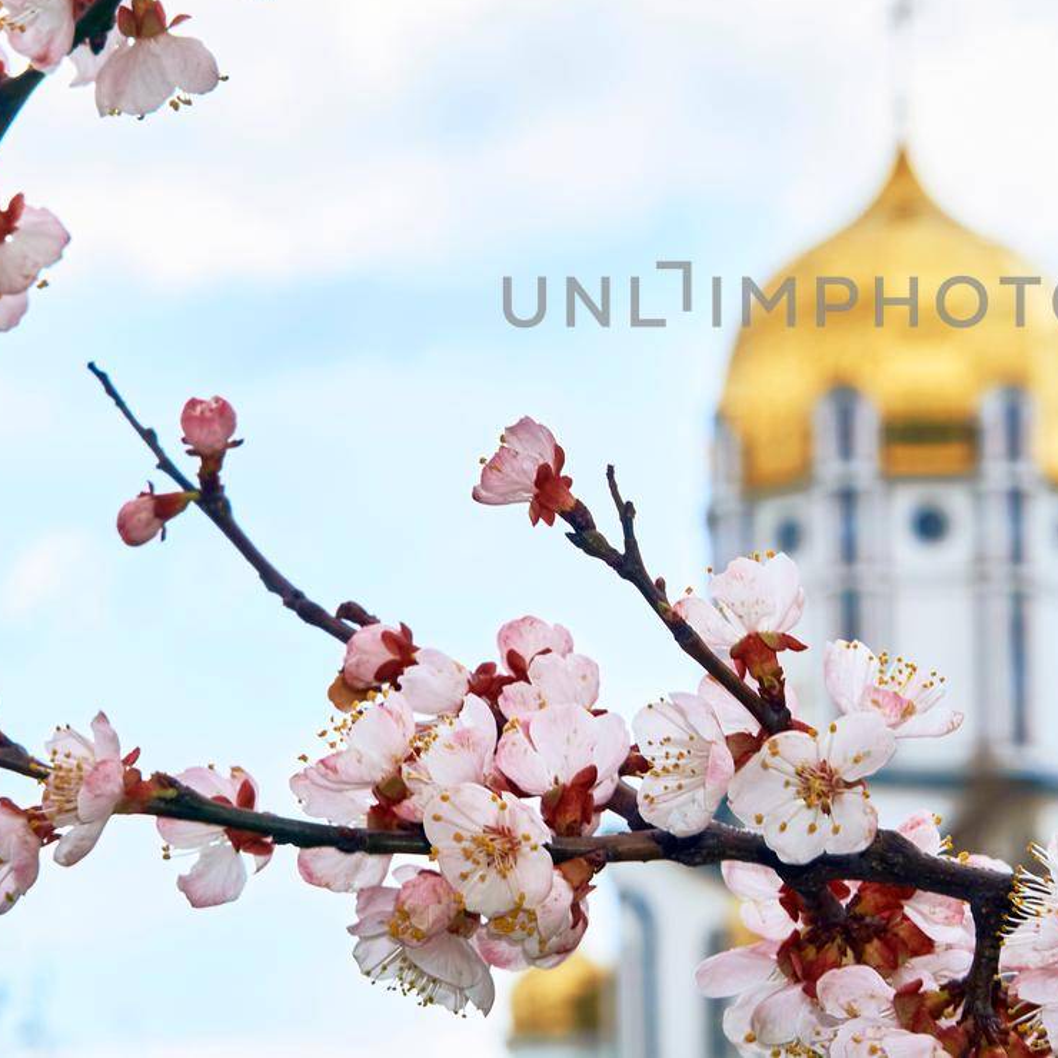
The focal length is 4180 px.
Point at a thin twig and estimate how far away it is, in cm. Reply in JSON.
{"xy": [230, 523], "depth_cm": 74.0}
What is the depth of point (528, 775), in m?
0.690
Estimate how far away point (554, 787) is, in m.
0.689
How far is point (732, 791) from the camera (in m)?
0.681
